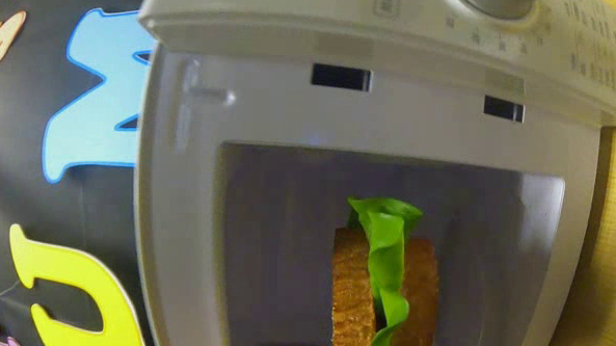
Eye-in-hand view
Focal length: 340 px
**Question:** If you measured from the camera, would point (161,10) or point (205,80) be closer?
**Answer:** Point (161,10)

**Question:** If you measured from the camera, would point (381,12) or point (279,95) be closer?
**Answer:** Point (381,12)

**Question:** If you measured from the camera, would point (115,79) or point (423,138) be closer?
**Answer:** Point (423,138)

**Question:** What's the depth to point (237,52)? Use metres.
**Answer:** 0.101 m

**Question:** Determine the distance from point (161,10) to point (115,79). Use metres.
**Answer:** 0.453 m

**Question:** Distance, point (381,12) to point (205,80)? Use metres.
**Answer:** 0.059 m

**Question:** Measure how far point (279,95) and point (423,138) are from each other. Use metres.
**Answer:** 0.053 m

